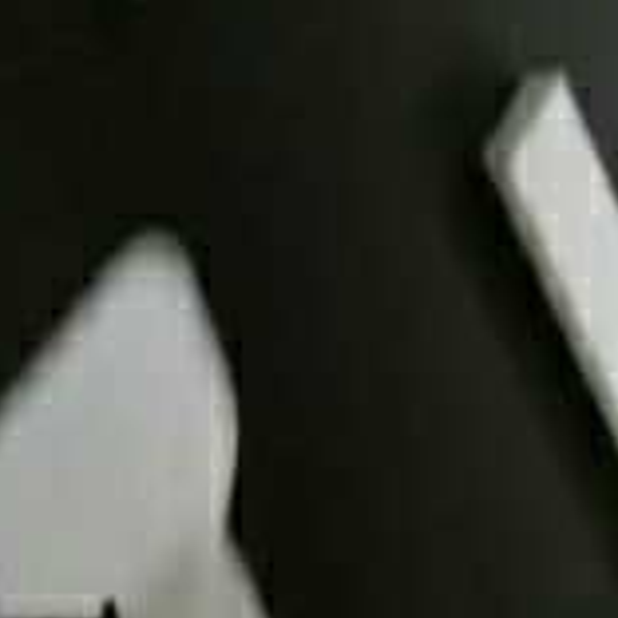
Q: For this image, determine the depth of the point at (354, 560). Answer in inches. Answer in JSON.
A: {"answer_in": 9}
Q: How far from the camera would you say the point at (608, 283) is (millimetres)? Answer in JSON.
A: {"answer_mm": 191}
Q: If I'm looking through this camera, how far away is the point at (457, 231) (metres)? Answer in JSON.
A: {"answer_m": 0.22}
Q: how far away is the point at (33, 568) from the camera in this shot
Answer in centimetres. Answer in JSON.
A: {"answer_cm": 14}
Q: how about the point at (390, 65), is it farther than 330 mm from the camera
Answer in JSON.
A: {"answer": false}
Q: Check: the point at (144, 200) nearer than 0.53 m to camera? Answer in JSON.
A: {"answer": true}
